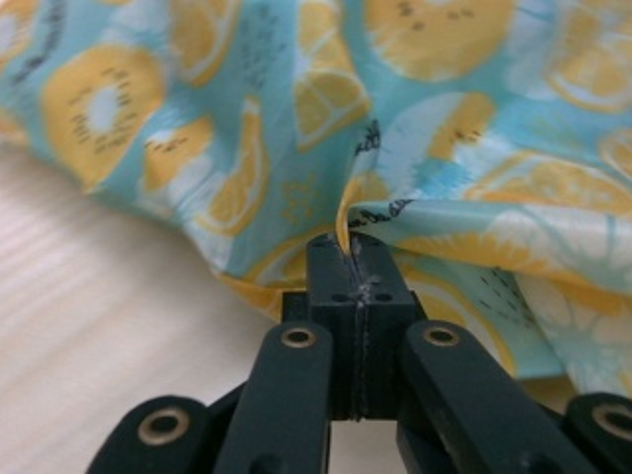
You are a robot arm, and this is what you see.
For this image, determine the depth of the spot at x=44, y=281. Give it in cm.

Depth: 15.0 cm.

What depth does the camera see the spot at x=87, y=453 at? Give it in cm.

Roughly 12.1 cm from the viewpoint.

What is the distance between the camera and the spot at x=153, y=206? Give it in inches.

Maybe 6.0 in.

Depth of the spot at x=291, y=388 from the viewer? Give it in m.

0.060 m.

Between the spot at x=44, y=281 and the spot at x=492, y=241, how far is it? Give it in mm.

Looks like 147 mm.

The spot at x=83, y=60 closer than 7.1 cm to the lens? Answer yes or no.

No.

